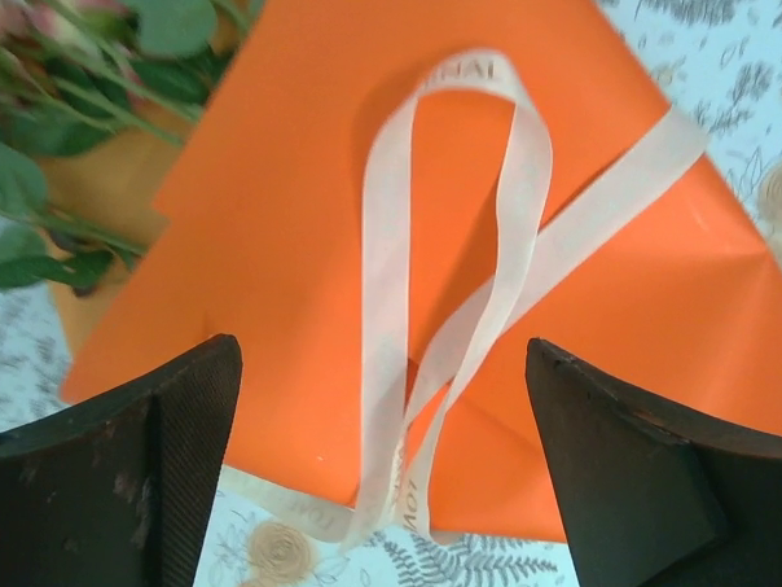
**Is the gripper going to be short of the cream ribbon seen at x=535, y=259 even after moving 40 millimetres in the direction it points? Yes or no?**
yes

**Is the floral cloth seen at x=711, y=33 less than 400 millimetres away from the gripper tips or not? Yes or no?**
yes

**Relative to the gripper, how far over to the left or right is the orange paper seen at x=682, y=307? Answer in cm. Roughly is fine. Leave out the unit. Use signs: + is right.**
14

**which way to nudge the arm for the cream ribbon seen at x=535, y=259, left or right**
right

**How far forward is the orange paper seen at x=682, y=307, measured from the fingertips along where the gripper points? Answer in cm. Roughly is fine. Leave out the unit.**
7

